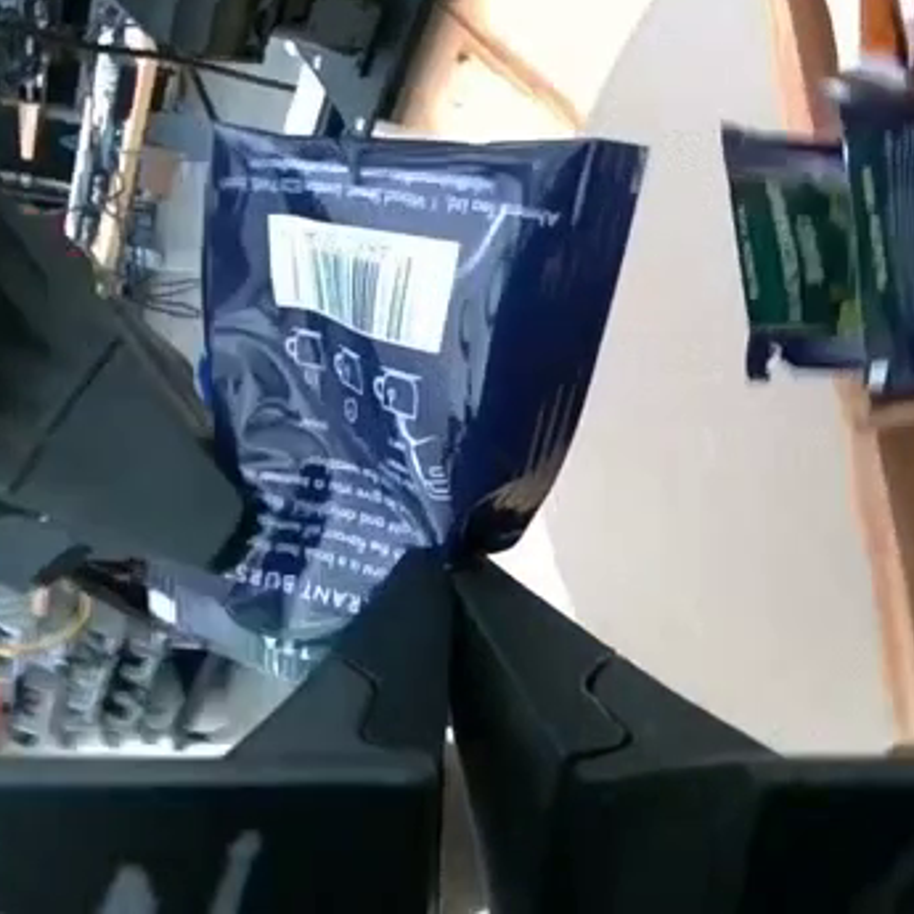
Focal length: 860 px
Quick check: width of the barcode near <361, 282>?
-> 0.4 inches
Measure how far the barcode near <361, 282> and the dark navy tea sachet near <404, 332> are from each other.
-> 0.3 inches
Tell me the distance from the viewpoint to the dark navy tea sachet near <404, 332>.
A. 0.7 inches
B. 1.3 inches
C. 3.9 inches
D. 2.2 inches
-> C.
